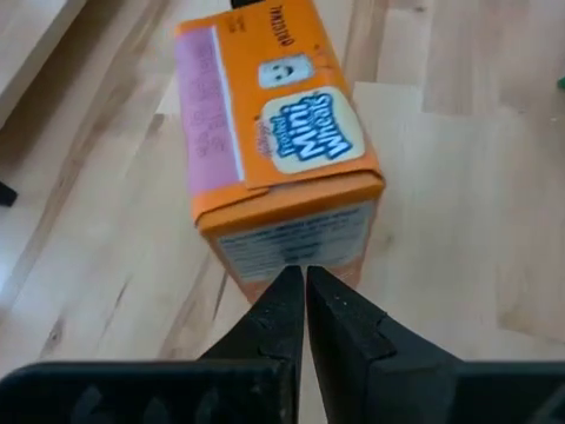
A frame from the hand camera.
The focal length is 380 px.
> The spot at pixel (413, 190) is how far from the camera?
0.213 m
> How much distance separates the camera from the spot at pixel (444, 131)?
0.228 m
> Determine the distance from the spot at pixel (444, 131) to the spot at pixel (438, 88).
0.033 m
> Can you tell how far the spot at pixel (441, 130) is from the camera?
0.229 m
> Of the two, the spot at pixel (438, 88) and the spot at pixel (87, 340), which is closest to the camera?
the spot at pixel (87, 340)
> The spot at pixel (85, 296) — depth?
0.207 m
